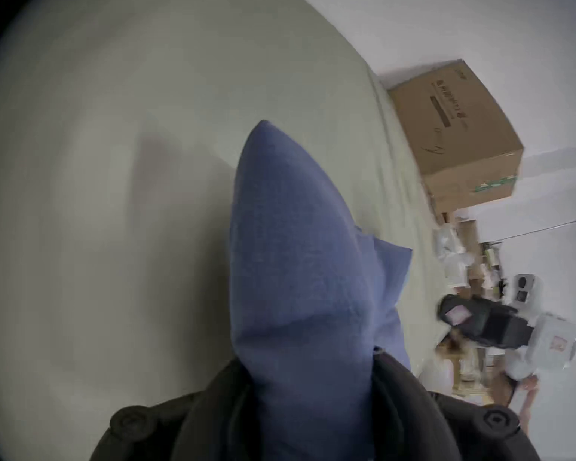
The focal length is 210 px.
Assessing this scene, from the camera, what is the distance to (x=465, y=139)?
61.6 centimetres

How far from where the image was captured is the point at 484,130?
550 mm

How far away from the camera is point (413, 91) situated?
824 millimetres

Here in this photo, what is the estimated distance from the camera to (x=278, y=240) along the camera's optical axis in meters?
0.080

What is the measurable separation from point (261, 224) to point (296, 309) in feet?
0.113

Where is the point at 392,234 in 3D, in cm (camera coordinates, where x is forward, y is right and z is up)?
(32.4, 17.2, -0.3)

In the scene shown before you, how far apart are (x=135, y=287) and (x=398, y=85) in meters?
1.333

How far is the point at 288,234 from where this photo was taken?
80mm

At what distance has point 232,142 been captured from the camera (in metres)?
0.156

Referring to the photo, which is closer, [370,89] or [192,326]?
[192,326]

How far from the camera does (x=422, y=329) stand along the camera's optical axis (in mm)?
342

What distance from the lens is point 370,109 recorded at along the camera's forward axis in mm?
490

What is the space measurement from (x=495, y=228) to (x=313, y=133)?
2771mm

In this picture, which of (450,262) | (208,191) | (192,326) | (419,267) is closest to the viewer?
(192,326)

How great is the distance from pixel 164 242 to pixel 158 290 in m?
0.026

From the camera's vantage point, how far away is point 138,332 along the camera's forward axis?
84 millimetres

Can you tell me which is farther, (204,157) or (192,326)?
(204,157)

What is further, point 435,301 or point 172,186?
point 435,301

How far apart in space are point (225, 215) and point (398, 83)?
4.138 ft

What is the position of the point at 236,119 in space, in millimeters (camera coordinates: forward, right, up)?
(164, -46, 95)

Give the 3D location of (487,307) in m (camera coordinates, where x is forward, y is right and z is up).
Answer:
(0.144, 0.205, -0.075)

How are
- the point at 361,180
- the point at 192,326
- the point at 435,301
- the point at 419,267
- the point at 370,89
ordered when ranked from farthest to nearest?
the point at 370,89 > the point at 435,301 > the point at 419,267 > the point at 361,180 > the point at 192,326

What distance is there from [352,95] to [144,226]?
488 millimetres
